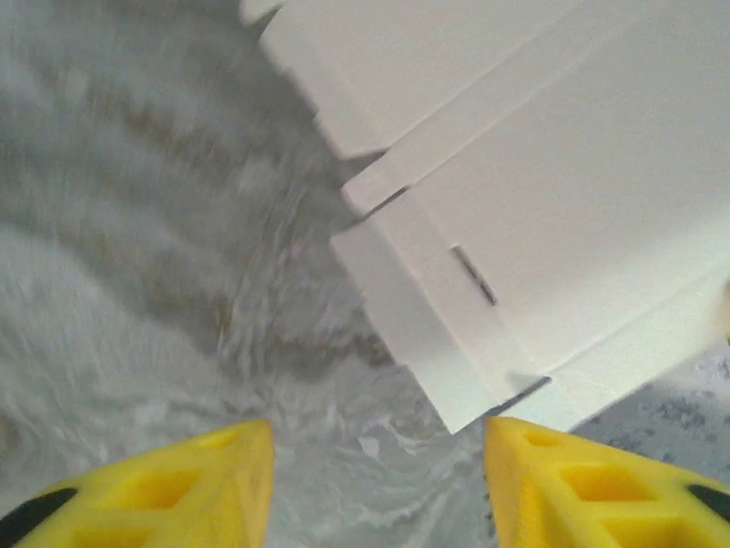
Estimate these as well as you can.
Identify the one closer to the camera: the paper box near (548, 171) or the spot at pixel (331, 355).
the paper box near (548, 171)

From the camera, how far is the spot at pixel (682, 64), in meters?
approx. 0.216 meters

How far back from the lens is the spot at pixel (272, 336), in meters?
approx. 0.391 meters

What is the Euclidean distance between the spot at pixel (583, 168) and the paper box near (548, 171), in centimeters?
approx. 1.7 centimeters

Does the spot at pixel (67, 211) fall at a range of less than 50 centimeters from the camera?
yes

